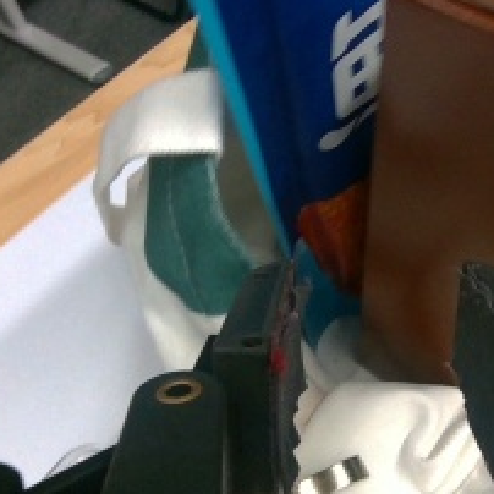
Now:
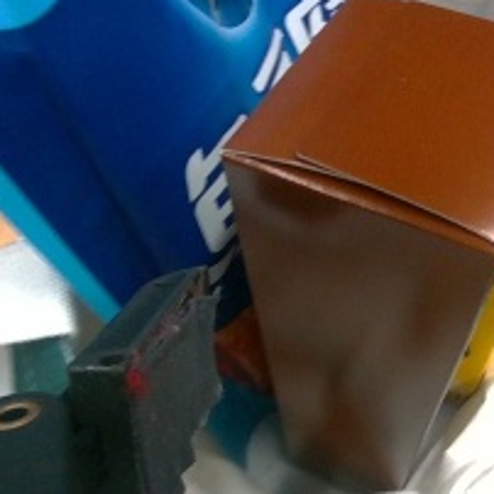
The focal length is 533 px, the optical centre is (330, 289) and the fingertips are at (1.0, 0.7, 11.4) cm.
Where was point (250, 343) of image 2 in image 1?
[349, 224]
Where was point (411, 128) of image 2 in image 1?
out of view
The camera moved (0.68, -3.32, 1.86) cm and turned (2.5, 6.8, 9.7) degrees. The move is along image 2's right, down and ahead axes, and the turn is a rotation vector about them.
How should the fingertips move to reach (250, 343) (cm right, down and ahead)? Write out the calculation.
Match in image 1: (349, 224)
Lens distortion: small
With the camera's turn undone = (349, 224) rotated by (-2.5, -6.8, -9.7) degrees = (277, 250)
Shift in y = 250 - 343 = -93 px
Pixels from centre = 250 - 289 = -39 px
Depth = (focal length × move down - pixels from centre × move ahead) / shift = (533 × (-3.32) - (-39) × 1.86) / (-93) = (-1769.56 - (-72.54)) / (-93) = -1697.02 / (-93) = 18.2 cm
Right of the camera = (x - centre x) × depth / focal length = (250 - 330) × 18.2 / 533 = -2.7 cm
Down from the camera = (y - centre y) × depth / focal length = (343 - 289) × 18.2 / 533 = 1.8 cm
Offset = (right, down, depth) - fingertips = (-2.7, 1.8, 18.2) - (1.0, 0.7, 11.4) = (-3.7, 1.1, 6.8) cm
If I closed now, would that point be between the fingertips? no
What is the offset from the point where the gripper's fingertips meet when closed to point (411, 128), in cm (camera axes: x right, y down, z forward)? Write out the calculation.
Match in image 1: out of view, so can't triangulate
Depth ≈ 9.9 cm
Right of the camera = (x - centre x) × depth / focal length = (411 - 330) × 9.9 / 533 = 1.5 cm
Down from the camera = (y - centre y) × depth / focal length = (128 - 289) × 9.9 / 533 = -3.0 cm
Offset = (right, down, depth) - fingertips = (1.5, -3.0, 9.9) - (1.0, 0.7, 11.4) = (0.5, -3.7, -1.5) cm
If I closed now, would that point be between the fingertips? no
